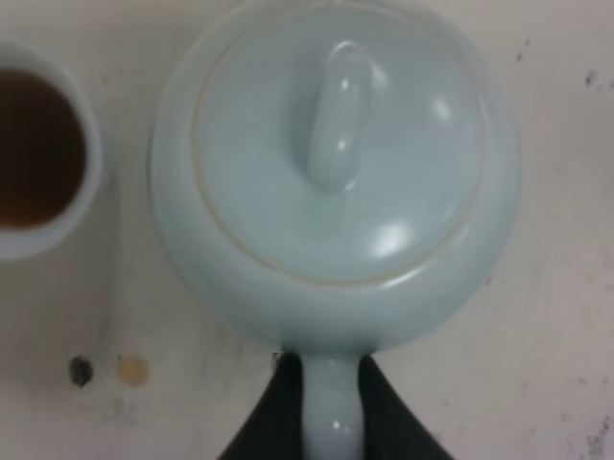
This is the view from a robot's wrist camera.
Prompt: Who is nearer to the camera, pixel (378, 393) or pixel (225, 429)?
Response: pixel (378, 393)

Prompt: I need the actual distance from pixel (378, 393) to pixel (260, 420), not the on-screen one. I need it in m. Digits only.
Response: 0.021

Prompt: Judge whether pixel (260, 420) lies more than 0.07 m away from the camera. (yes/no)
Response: yes

